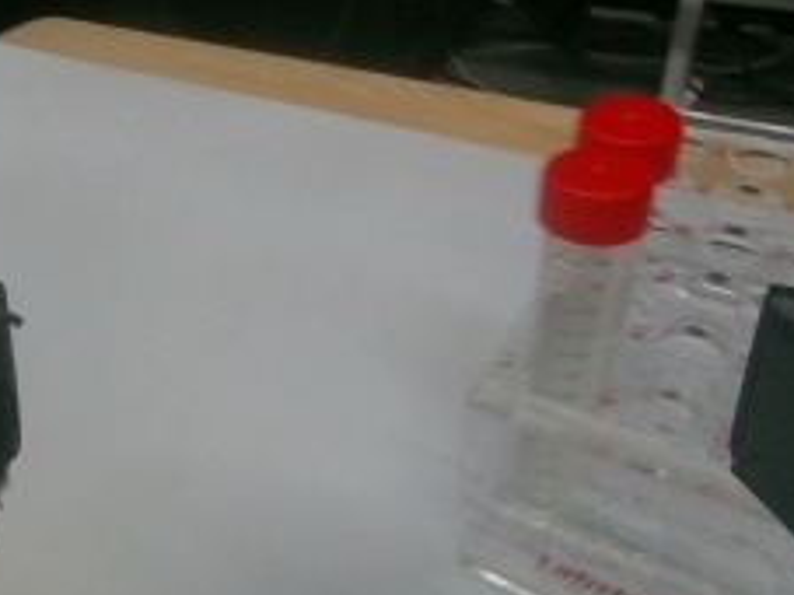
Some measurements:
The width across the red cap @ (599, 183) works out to 1.8 cm.
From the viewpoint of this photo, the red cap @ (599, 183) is 13.9 cm away.
